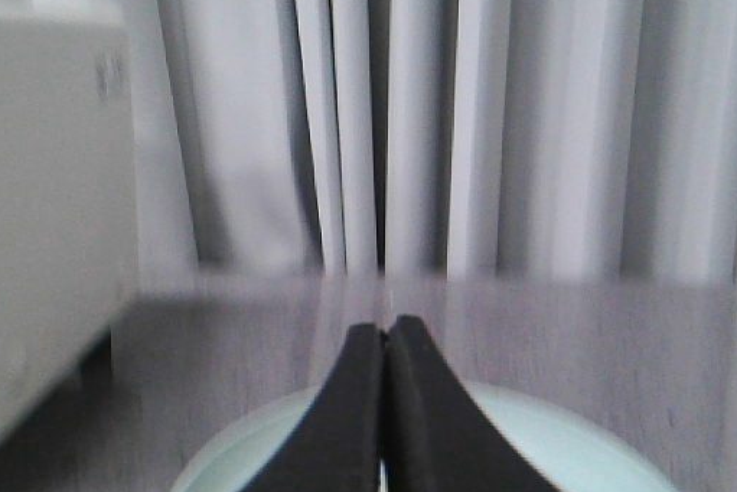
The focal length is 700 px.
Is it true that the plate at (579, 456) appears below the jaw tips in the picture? yes
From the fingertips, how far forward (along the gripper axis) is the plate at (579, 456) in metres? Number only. 0.160
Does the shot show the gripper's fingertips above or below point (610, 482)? above
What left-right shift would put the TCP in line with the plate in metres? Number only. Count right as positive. +0.087
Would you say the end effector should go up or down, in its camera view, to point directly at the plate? down
